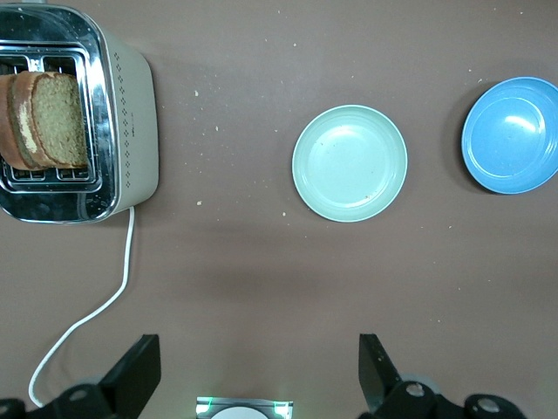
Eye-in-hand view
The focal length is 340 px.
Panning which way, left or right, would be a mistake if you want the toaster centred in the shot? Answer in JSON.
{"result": "right"}
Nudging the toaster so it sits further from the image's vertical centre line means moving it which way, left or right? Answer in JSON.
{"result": "left"}
